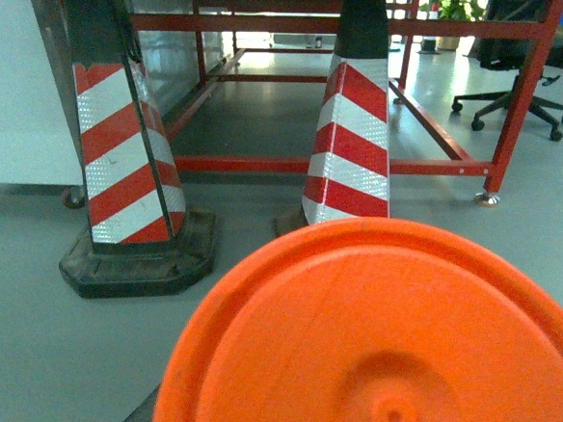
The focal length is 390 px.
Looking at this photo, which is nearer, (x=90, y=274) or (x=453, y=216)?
(x=90, y=274)

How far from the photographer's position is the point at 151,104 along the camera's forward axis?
2.932ft

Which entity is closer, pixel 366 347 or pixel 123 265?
pixel 366 347

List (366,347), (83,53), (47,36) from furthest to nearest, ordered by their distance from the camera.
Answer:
(47,36)
(83,53)
(366,347)

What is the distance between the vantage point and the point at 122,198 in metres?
0.895

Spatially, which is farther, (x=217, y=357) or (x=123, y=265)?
(x=123, y=265)

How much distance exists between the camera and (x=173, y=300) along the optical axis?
0.925 metres

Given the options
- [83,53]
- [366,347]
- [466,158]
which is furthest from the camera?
[466,158]

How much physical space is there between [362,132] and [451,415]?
0.854m

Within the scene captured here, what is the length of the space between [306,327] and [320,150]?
88.8 cm

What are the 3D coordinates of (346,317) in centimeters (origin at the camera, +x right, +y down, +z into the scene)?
(1.4, 2.2, 8.0)

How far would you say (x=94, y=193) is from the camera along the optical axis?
0.884 metres

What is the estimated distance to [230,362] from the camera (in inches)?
3.16

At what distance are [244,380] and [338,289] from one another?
0.089 ft

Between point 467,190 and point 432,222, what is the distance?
0.998 feet

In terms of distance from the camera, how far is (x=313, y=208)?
97.9cm

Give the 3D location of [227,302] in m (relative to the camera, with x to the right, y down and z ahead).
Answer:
(-0.012, 0.020, 0.085)

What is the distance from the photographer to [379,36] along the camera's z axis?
2.657 ft

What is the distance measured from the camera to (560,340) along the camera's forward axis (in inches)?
2.86

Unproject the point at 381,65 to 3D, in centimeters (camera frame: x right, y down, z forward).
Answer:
(21.5, -31.7, 83.3)

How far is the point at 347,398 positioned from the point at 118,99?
0.855 m

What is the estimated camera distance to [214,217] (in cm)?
114.8

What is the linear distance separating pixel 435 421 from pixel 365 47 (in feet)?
2.792
